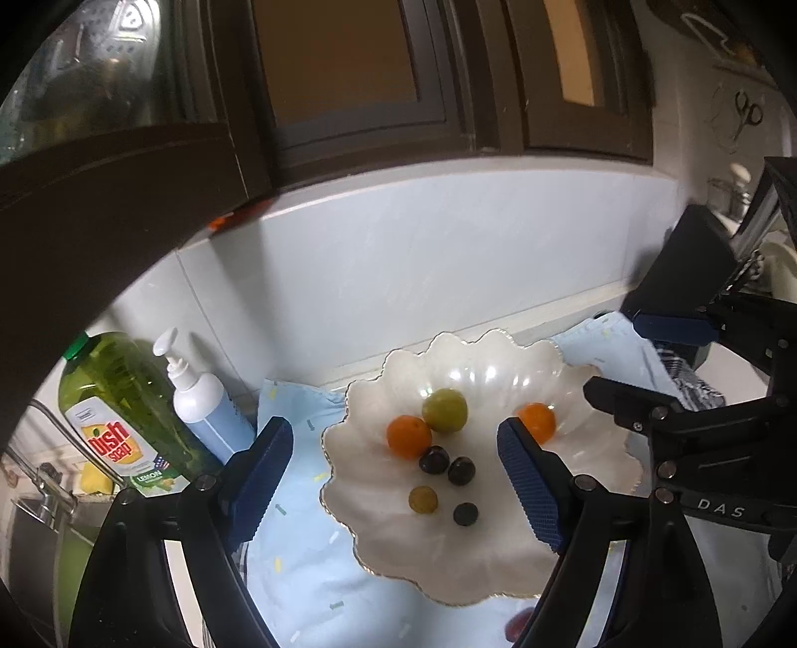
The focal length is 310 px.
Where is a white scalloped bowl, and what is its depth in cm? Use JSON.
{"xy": [458, 566], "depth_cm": 18.6}
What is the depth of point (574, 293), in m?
0.39
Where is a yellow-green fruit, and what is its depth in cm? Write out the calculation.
Pixel: (444, 410)
Edges: (422, 410), (467, 410)
Size in the image = 467 − 422 = 45 px
Physical size ≈ 4.6 cm
Distance = focal length × physical size / size in the image = 310 × 4.6 / 45 = 31.7 cm
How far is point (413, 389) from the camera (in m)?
0.34
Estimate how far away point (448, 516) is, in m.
0.24
